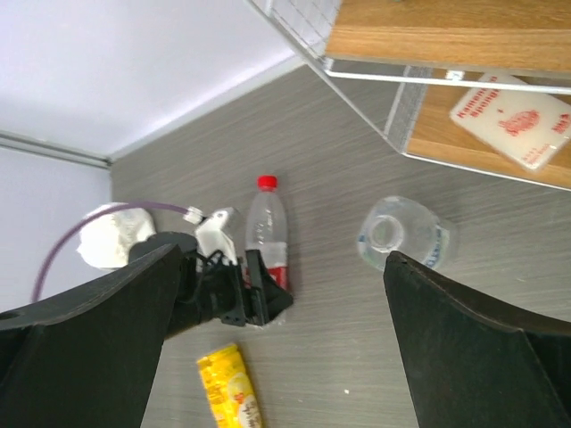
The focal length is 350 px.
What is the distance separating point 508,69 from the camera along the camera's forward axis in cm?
19.5

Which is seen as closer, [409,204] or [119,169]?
[409,204]

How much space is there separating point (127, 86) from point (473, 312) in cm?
71.5

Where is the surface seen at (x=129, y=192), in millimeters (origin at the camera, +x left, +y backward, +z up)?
(375, -830, 51)

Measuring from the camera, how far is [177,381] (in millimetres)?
670

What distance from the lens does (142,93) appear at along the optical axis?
0.68 m

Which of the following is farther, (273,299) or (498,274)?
(273,299)

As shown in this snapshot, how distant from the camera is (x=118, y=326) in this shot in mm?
96

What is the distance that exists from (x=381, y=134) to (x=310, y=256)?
0.729ft

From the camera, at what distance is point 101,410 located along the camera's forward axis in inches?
3.47

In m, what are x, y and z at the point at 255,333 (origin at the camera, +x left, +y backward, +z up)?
(0.052, -0.578, -0.199)

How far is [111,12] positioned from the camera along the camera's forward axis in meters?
0.49

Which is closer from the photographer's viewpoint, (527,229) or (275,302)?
(527,229)

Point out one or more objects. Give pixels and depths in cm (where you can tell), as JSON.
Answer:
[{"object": "yellow bottle", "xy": [227, 388], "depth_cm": 52.5}, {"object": "white wire shelf", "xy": [428, 76]}, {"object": "crumpled white wad", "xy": [111, 236], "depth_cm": 68.5}, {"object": "small clear bottle", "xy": [401, 234]}, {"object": "tall clear bottle", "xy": [268, 245]}]

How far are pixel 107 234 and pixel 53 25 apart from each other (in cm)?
36.9

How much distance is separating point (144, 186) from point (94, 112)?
184mm

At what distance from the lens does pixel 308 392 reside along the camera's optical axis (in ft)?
1.68

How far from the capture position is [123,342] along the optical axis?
0.324 feet
